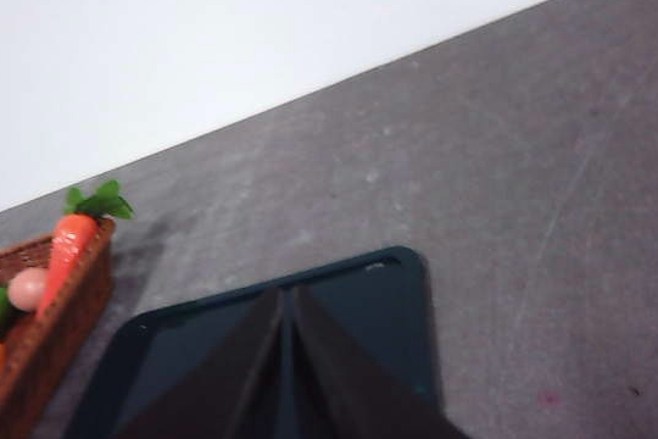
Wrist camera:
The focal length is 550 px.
**Question:** Left or right: which way must the jaws travel to line up with the basket at 29,348?
**Answer:** left

**Question:** The gripper tips — how far from the black tray at 372,305? (in centimetres)
**Answer:** 26.2

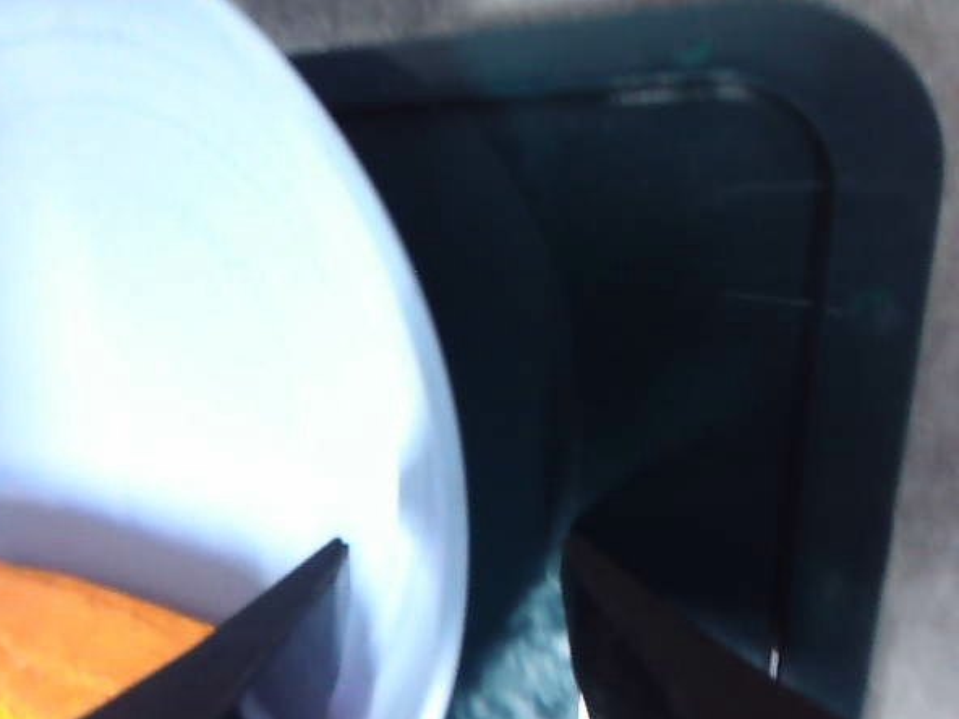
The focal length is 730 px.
**Question:** Left or right: which way must the jaws travel to line up with the plate at 166,323?
**Answer:** left

**Question:** The gripper tips — how far from the corn at 20,646? (in centimetres)
**Answer:** 9.4

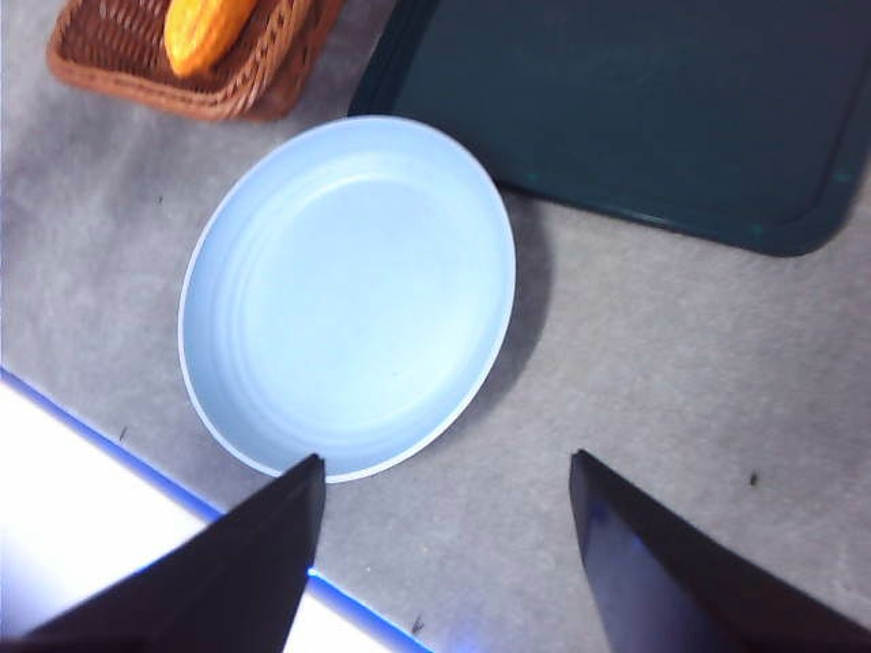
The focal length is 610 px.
**Question:** Left or right: which way must the jaws travel to line up with the basket at 260,82?
**Answer:** left

